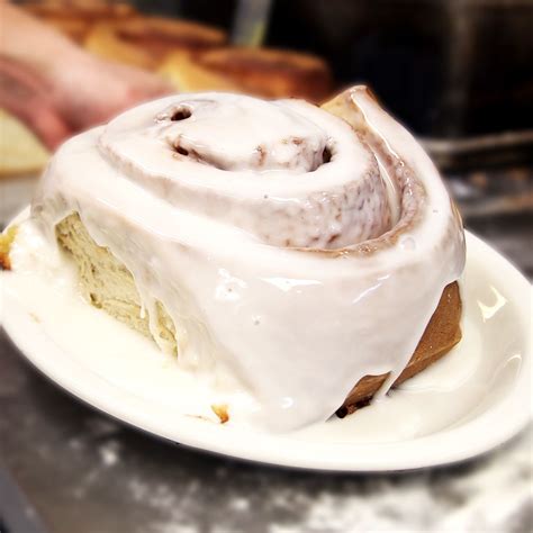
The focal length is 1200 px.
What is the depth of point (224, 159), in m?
0.41
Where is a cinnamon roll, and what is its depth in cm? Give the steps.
Location: (264, 242)
Endpoints: (48, 171), (457, 306)
Size in pixels = √((457 − 48)² + (306 − 171)²) = 431 px
Physical size ≈ 14.5 cm
Depth = focal length × physical size ÷ size in pixels = 1200 × 14.5 ÷ 431 = 40.4 cm
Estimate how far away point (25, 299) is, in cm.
42.5
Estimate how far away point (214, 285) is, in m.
0.39
